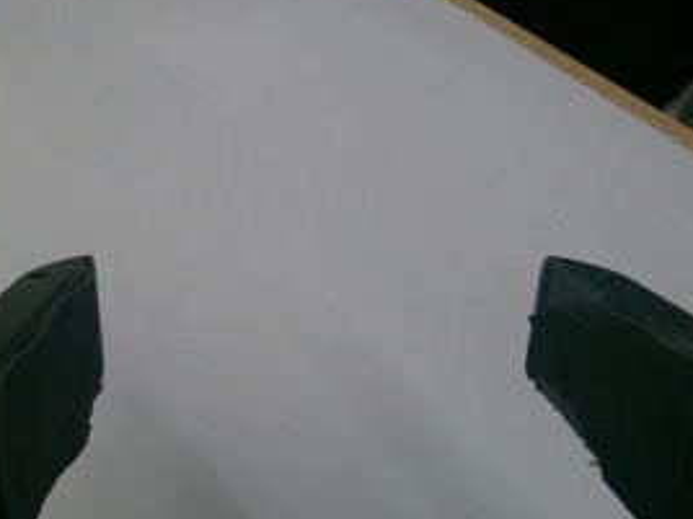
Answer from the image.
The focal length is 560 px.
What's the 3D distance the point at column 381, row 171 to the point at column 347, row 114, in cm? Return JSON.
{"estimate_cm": 4.3}
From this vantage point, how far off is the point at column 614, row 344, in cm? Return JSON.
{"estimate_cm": 8.3}
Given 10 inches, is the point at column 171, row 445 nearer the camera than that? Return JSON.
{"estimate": true}
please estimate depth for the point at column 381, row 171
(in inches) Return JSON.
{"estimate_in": 10.0}
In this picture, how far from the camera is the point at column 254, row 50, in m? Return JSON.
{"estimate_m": 0.292}
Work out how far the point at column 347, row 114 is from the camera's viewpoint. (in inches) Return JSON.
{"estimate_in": 10.9}
